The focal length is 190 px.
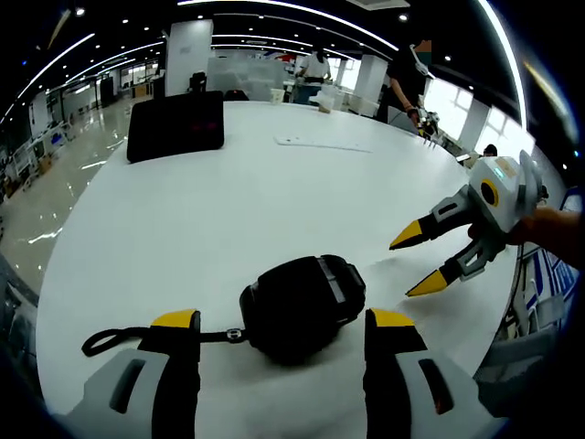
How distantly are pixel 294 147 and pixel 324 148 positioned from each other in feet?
0.286

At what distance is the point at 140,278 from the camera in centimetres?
16.1

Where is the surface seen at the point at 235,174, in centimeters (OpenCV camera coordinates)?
(-9.3, -8.6, 32.7)

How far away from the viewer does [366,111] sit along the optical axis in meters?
4.487

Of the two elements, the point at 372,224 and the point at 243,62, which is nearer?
the point at 372,224

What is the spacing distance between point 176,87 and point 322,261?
4592 millimetres

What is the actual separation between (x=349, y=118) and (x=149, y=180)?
102.7 cm

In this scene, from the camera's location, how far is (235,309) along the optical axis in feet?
0.541

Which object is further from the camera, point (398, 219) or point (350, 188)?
point (350, 188)

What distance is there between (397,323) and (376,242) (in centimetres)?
19.9

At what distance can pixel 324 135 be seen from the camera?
0.577 meters

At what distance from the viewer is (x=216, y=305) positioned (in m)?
0.164

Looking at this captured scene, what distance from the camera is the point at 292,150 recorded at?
0.441 meters

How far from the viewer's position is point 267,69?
2.720 ft

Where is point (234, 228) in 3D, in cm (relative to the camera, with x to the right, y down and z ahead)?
(-6.8, 0.7, 23.8)

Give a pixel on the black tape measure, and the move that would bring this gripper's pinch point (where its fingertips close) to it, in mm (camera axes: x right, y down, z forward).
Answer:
[302,306], offset (4, -13, -20)

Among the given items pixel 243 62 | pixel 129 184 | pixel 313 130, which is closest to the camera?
pixel 129 184

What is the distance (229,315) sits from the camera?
0.159 metres
